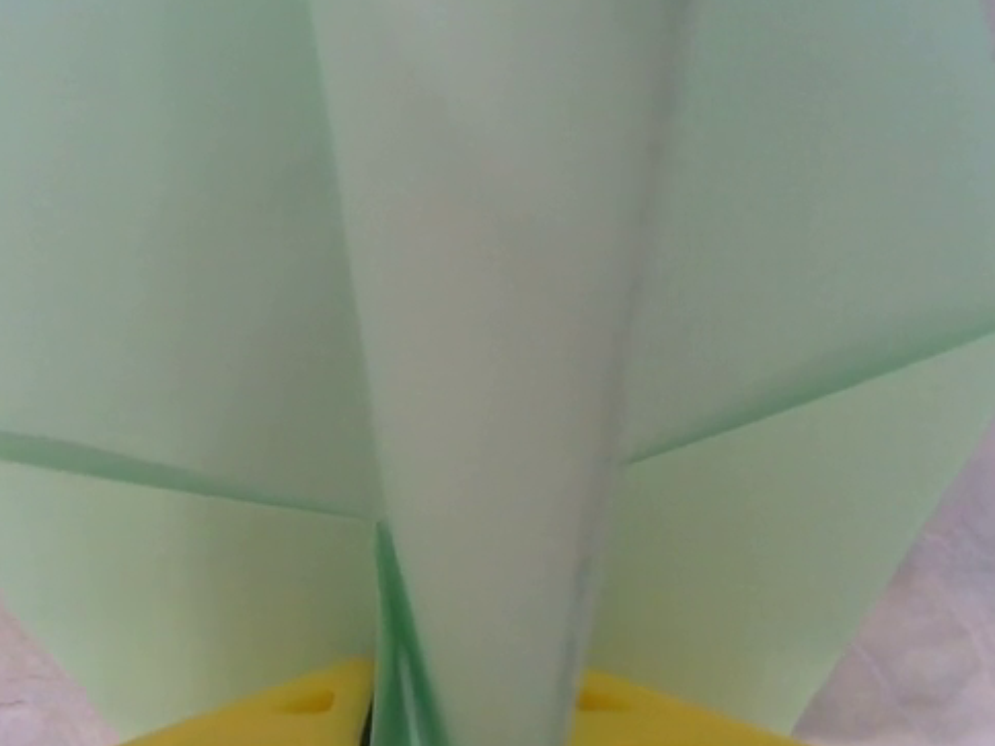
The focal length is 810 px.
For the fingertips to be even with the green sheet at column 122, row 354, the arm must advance 1 cm.
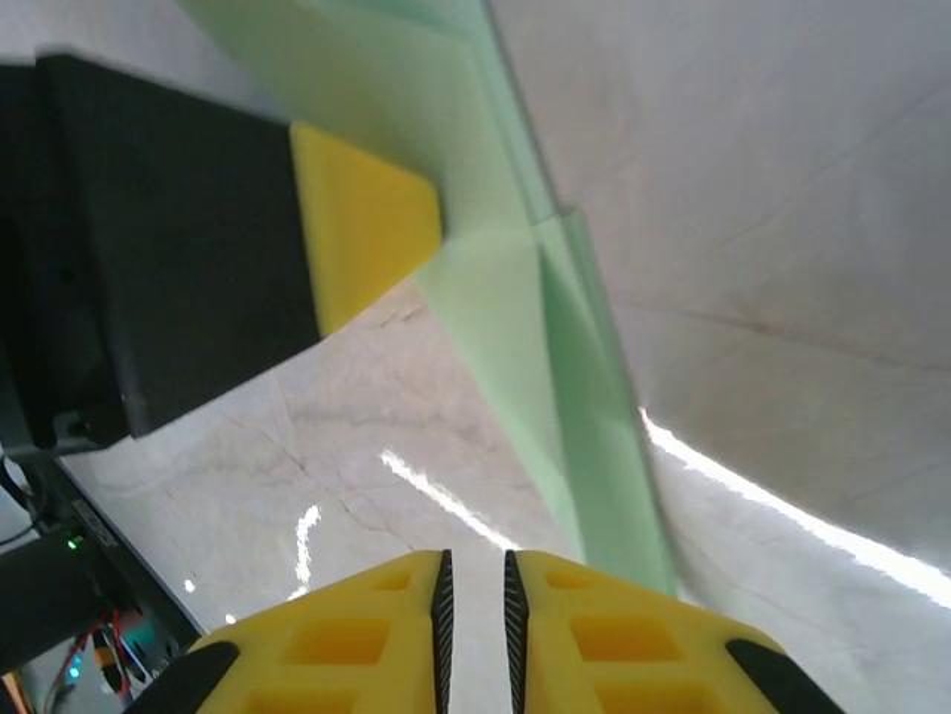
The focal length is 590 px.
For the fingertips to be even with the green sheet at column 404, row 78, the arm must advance 7 cm.
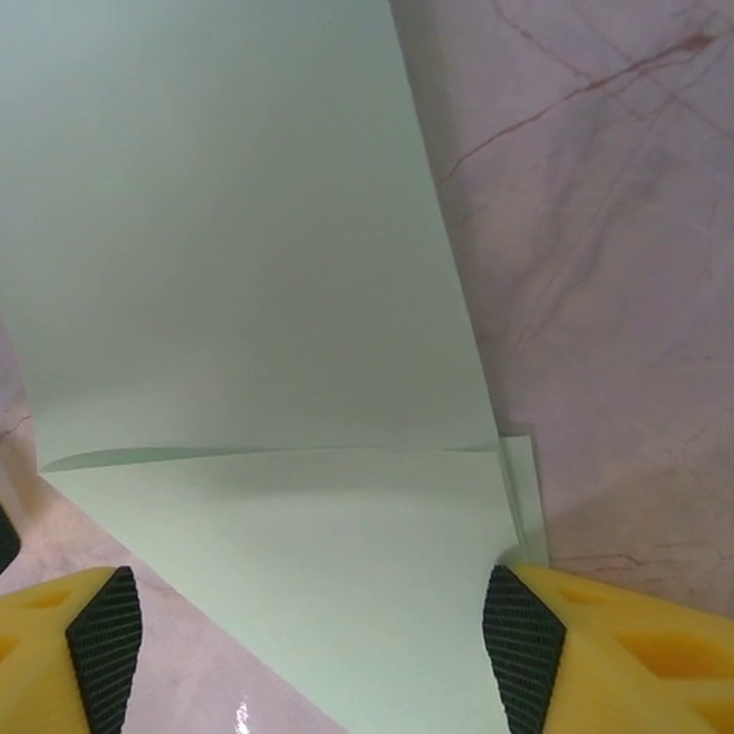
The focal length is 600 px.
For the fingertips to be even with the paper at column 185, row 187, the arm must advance 3 cm.
